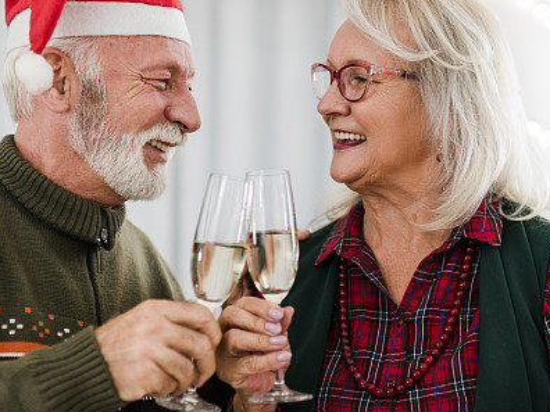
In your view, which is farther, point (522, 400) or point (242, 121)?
point (242, 121)

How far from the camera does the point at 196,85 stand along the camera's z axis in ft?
15.3

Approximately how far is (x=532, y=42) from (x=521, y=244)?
284cm

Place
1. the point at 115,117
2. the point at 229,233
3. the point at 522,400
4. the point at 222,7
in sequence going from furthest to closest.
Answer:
1. the point at 222,7
2. the point at 115,117
3. the point at 522,400
4. the point at 229,233

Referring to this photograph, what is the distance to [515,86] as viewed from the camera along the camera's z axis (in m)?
1.79

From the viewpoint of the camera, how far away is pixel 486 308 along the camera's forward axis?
4.76 ft

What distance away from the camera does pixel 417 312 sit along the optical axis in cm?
153

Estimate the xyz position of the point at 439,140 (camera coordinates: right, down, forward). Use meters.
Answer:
(0.30, -0.12, 1.70)

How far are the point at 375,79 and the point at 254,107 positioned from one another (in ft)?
10.4

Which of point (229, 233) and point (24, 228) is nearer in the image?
point (229, 233)

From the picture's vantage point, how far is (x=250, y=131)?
4.80 m

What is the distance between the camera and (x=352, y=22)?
5.67ft

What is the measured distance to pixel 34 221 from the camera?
1.53m

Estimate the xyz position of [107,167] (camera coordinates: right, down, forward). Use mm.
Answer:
(-279, -64, 1596)

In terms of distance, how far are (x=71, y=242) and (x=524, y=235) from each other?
75 centimetres

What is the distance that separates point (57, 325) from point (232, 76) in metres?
3.44

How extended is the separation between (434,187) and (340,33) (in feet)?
1.11

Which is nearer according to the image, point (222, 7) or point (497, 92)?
point (497, 92)

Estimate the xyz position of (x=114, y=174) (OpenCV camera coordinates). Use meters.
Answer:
(-0.27, -0.05, 1.60)

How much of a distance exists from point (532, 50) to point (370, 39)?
8.84ft

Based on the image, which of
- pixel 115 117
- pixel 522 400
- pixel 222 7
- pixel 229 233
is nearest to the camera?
pixel 229 233

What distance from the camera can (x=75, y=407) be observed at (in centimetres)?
105

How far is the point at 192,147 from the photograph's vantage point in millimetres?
4651
